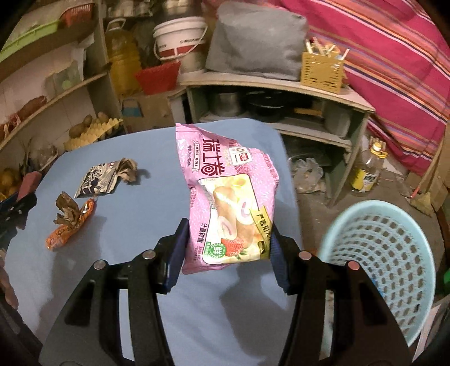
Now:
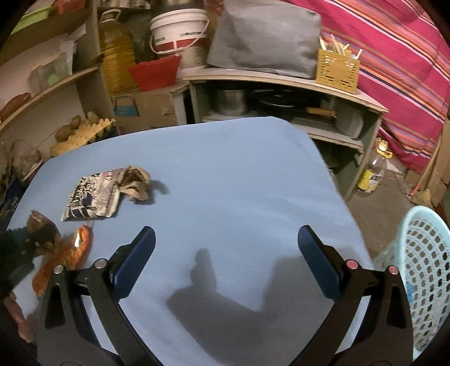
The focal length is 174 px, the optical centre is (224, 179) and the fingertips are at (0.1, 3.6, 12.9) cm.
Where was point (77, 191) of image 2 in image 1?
[87, 176]
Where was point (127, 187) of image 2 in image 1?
[122, 172]
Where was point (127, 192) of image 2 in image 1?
[121, 176]
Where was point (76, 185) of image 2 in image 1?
[87, 172]
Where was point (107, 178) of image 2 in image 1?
[110, 167]
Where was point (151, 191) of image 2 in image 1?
[139, 176]
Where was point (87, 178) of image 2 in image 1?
[96, 167]
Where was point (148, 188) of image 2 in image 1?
[136, 174]
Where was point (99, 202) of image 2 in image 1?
[102, 183]
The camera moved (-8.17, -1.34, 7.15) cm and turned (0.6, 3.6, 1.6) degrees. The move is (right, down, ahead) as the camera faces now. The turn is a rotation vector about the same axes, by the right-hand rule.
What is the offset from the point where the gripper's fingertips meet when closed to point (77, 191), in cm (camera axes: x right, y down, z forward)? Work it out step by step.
Same point in image 1: (87, 176)
Lens distortion: too large to triangulate
Estimated depth: about 20.3 cm
Right of the camera: about -23.5 cm
Down from the camera: about 2.0 cm
From the fingertips = (right, down, depth) - fingertips = (-23.5, 2.0, 20.3) - (0.1, 3.6, 12.9) = (-23.6, -1.6, 7.4) cm
Between the fingers? no
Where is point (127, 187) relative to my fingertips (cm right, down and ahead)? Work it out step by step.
Same point in image 1: (122, 172)
Lens distortion: too large to triangulate
Estimated depth: about 19.0 cm
Right of the camera: about -11.9 cm
Down from the camera: about 1.0 cm
From the fingertips = (right, down, depth) - fingertips = (-11.9, 1.0, 19.0) - (0.1, 3.6, 12.9) = (-12.0, -2.6, 6.1) cm
Between the fingers? no
